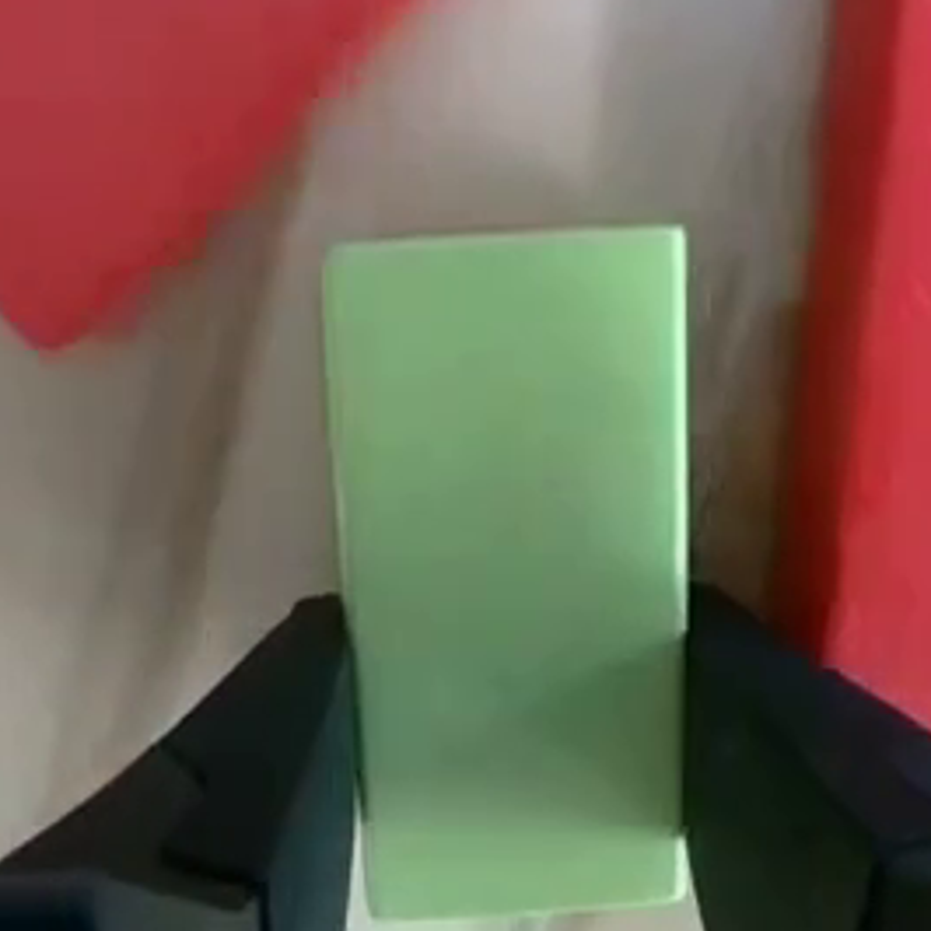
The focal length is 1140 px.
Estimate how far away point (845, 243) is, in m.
0.094
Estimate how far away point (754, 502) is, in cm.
10.8
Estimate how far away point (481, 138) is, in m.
0.103
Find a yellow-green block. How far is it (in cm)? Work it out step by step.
Position in the image: (502, 330)
Edges: (505, 236), (505, 915)
Size in the image = 915 − 236 = 679 px
True size ≈ 5.6 cm
Depth = focal length × true size ÷ size in the image = 1140 × 5.6 ÷ 679 = 9.4 cm
